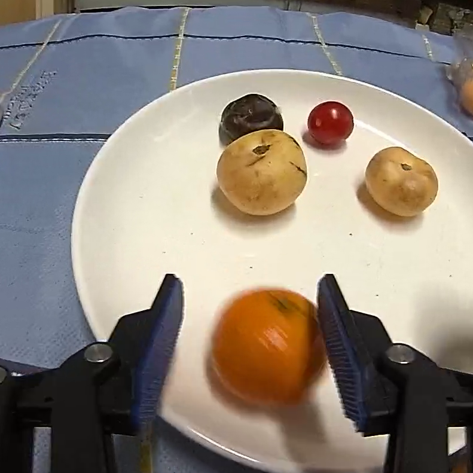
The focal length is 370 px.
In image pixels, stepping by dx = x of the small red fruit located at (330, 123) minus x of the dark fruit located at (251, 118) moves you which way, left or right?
Right.
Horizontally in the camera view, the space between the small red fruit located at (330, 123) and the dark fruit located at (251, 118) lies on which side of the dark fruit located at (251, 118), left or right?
Right.
